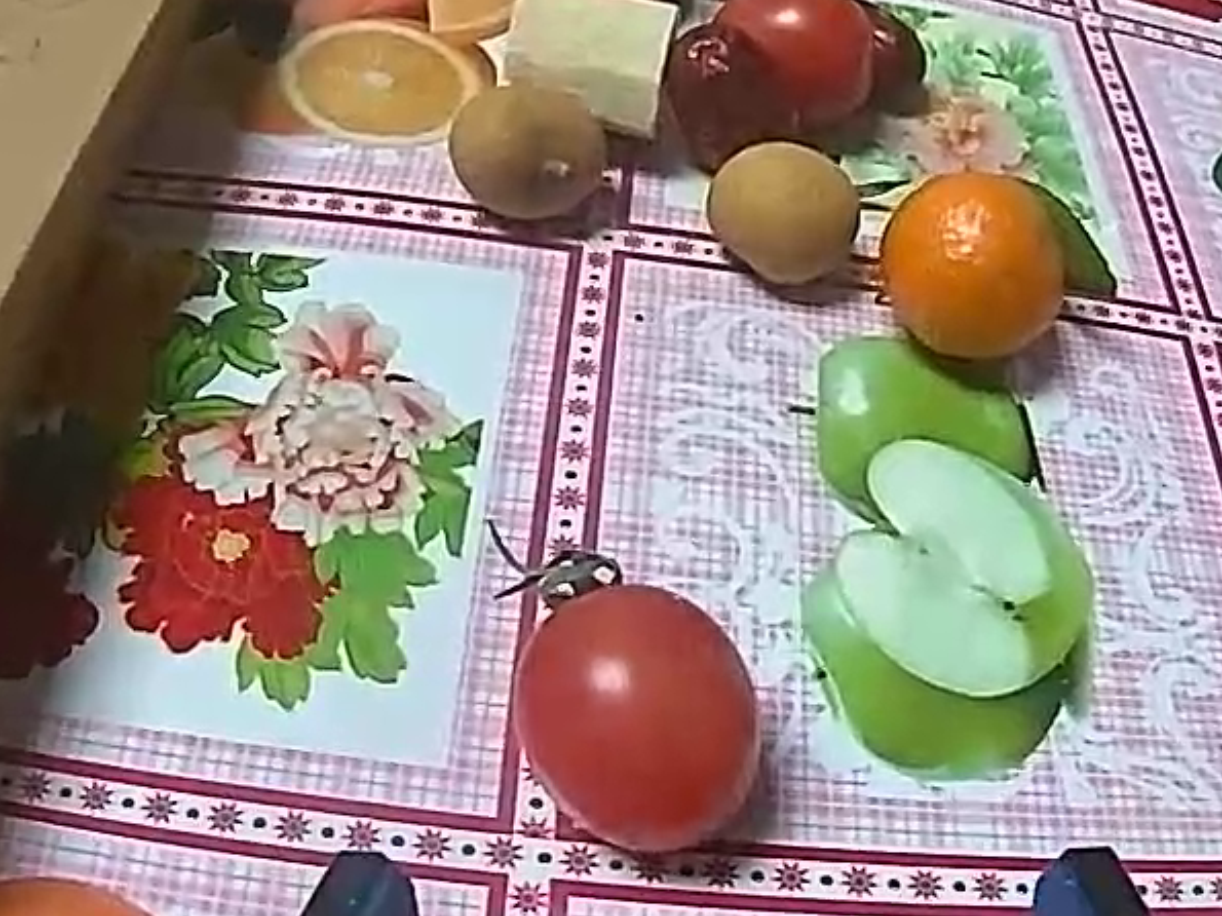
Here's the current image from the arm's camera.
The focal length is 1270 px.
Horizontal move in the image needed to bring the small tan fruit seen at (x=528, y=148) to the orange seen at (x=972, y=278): right.
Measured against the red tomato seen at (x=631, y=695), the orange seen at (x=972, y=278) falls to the right in the image.
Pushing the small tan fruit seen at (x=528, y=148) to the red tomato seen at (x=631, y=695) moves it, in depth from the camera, closer
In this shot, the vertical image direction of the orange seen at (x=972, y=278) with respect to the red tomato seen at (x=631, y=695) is up.
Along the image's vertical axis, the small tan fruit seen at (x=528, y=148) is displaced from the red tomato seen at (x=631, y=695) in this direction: up.
